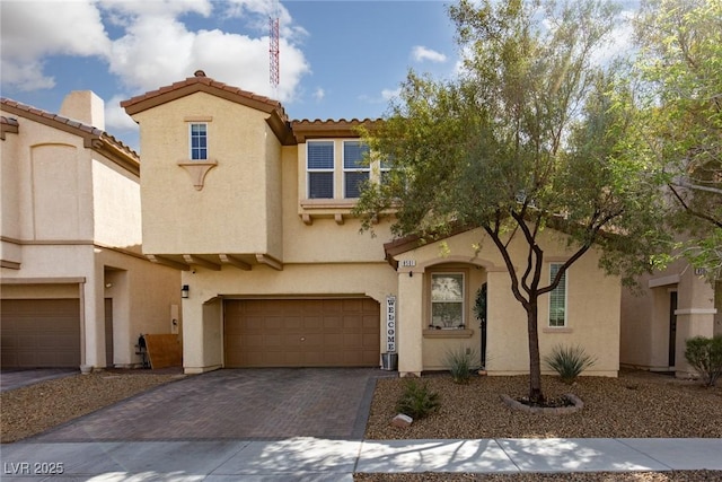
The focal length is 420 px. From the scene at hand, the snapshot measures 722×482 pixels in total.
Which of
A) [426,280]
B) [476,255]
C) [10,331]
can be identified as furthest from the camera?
[10,331]

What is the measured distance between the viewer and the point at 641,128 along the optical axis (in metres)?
6.20

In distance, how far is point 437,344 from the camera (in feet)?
38.2

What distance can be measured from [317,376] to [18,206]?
401 inches

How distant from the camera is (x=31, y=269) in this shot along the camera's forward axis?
41.0ft

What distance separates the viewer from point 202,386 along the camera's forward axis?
10.5m

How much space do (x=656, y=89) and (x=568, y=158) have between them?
1487 mm

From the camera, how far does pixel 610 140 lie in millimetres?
6723

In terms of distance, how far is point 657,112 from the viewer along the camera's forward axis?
20.1 feet

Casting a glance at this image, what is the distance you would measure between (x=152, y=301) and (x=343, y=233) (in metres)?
8.06

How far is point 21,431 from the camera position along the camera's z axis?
747cm

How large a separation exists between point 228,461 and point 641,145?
7.47 metres

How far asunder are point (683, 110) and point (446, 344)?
25.8ft

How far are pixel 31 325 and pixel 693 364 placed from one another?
19.6 m

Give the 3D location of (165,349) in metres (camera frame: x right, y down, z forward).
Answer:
(-6.77, 3.75, 14.44)

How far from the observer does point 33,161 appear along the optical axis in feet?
41.1

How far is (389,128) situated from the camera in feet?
27.6

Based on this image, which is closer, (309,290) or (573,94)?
(573,94)

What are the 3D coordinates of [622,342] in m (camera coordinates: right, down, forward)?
(8.44, 3.28, 13.48)

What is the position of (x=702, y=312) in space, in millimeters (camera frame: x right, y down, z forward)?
(8655, 1803, 10586)

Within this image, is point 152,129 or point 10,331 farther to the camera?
point 10,331

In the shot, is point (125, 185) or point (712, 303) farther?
point (125, 185)

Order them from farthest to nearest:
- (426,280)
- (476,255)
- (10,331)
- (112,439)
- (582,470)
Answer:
(10,331) > (426,280) > (476,255) > (112,439) > (582,470)
